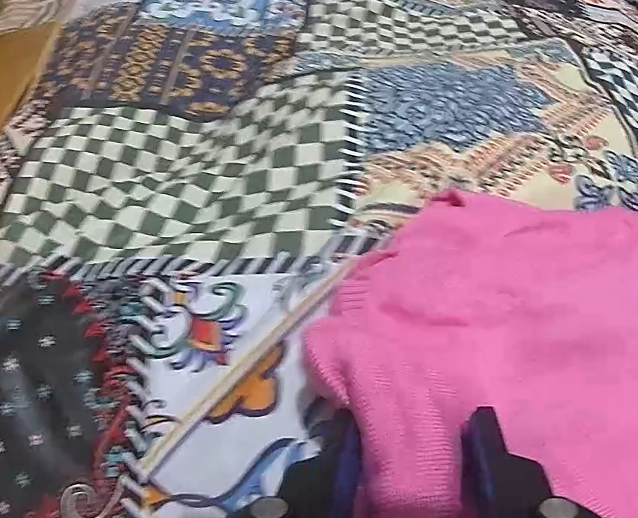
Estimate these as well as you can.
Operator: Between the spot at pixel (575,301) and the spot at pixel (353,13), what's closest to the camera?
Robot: spot at pixel (575,301)
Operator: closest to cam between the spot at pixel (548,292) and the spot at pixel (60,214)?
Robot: spot at pixel (548,292)
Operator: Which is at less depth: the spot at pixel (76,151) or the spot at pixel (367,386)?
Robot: spot at pixel (367,386)
